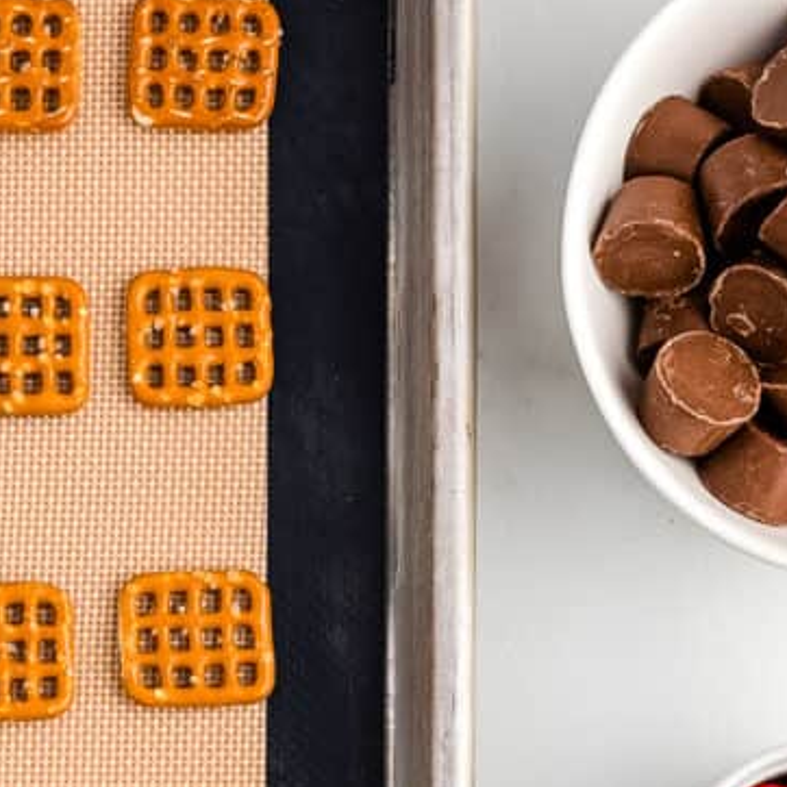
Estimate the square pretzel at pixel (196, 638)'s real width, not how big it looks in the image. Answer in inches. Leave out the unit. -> 1.2
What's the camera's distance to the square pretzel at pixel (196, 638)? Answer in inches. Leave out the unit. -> 27.7
